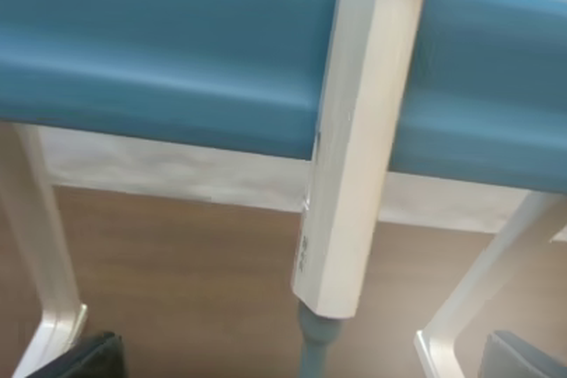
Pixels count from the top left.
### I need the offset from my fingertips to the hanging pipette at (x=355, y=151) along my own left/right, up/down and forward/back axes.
right by 1.4cm, up by 2.1cm and forward by 5.4cm

